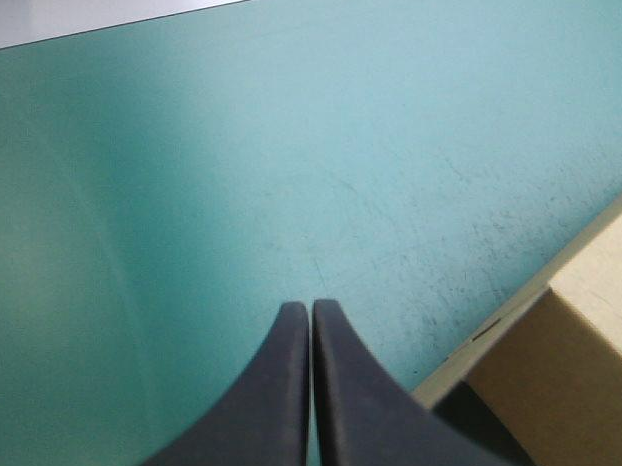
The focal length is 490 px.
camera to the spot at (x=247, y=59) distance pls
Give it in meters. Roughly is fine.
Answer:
Roughly 0.52m from the viewpoint.
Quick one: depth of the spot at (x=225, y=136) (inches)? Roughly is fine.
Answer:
Somewhere near 19in.
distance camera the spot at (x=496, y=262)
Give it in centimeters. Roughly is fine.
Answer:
Close to 44cm.
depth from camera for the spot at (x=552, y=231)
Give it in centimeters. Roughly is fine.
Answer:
Around 45cm.
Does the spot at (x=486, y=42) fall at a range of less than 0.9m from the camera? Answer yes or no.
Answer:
Yes.
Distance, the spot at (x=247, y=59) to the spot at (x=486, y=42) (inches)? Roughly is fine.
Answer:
About 10in apart.
